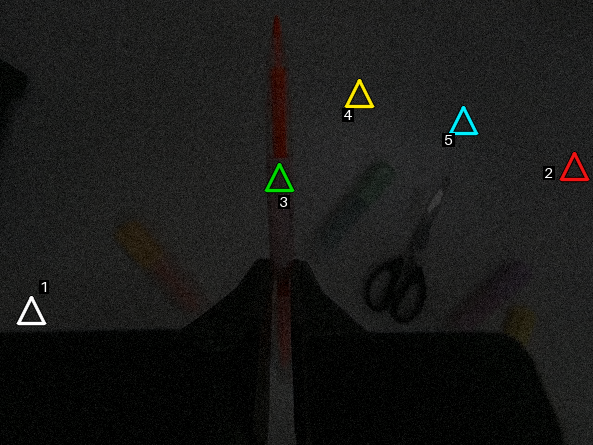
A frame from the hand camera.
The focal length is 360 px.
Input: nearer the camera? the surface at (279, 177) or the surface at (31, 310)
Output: surface at (279, 177)
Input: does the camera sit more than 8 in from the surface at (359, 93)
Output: yes
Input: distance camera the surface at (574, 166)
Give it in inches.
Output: 15.6
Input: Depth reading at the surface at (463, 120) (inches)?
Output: 14.8
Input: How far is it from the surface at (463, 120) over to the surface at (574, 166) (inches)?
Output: 5.5
